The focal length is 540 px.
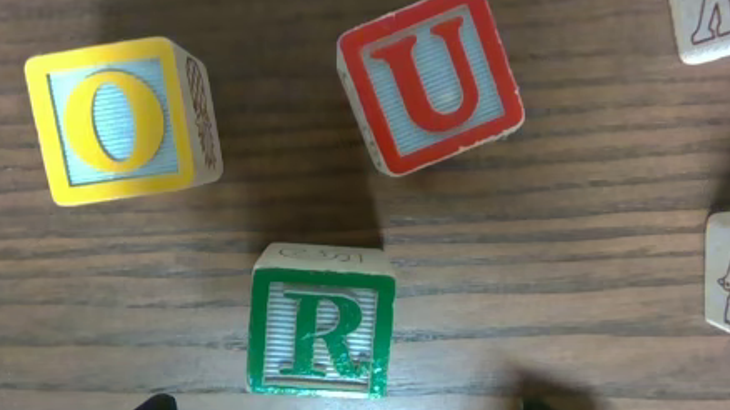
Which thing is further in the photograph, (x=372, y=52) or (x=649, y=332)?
(x=649, y=332)

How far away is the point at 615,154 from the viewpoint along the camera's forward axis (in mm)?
142

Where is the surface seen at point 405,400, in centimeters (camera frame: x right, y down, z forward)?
(1.1, 5.3, 14.5)

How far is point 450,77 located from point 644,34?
0.209ft

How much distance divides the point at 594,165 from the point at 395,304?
6.2 centimetres

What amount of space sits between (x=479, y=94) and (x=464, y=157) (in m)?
0.032

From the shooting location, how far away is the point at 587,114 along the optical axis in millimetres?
141

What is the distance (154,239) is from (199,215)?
0.013m

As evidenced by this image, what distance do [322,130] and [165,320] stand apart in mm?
64

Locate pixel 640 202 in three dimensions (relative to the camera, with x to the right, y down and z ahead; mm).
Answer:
(72, 0, 144)

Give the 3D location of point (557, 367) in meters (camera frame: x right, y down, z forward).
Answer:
(0.052, 0.044, 0.147)

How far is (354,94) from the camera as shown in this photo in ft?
0.362

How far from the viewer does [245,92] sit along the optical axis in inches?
5.32

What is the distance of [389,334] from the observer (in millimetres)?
112

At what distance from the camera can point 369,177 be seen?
139 mm

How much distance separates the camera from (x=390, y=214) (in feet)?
0.458

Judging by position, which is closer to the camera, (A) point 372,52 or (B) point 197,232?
(A) point 372,52

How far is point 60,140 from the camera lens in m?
0.104

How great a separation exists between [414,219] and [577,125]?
0.048 m

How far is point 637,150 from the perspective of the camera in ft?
0.468
